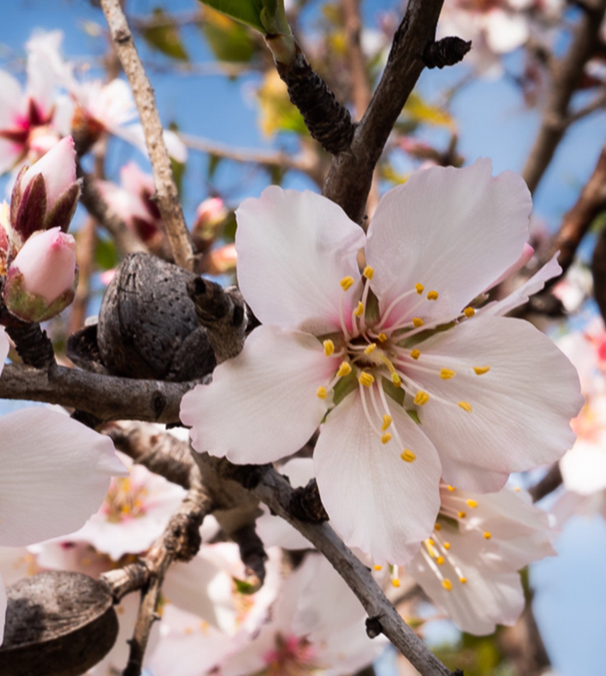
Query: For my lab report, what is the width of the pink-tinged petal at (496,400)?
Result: 0.018 metres
